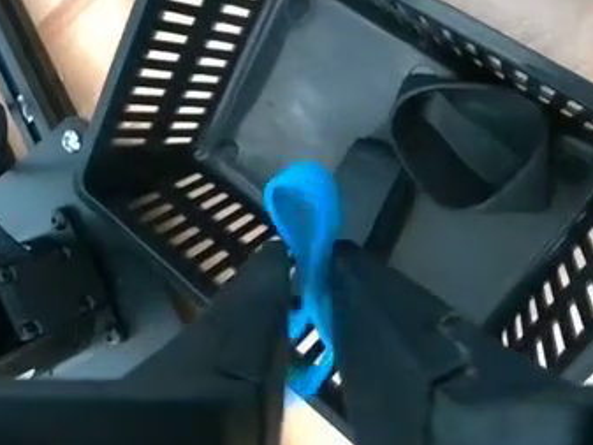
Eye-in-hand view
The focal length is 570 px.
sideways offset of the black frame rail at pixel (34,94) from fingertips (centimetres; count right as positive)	-11.1
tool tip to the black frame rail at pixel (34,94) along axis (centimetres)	16.0
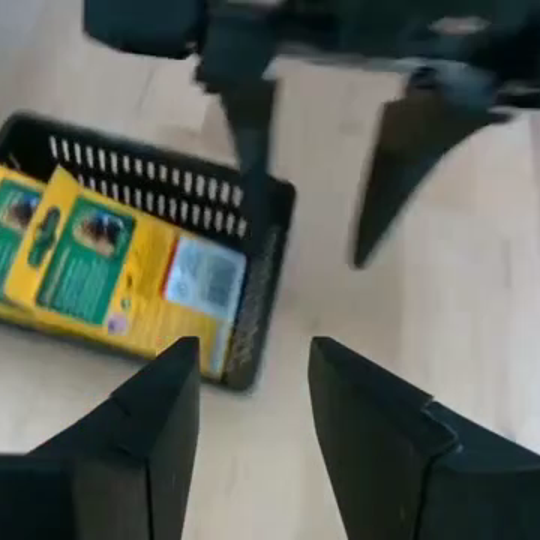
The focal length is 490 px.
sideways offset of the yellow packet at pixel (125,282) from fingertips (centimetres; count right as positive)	-5.2
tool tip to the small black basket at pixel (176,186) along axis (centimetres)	15.4
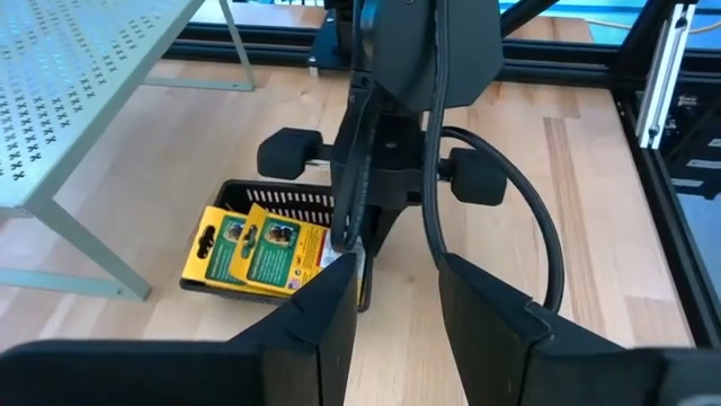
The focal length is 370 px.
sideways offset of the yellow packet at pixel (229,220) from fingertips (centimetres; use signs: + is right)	-11.7
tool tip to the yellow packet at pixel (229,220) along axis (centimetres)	17.0
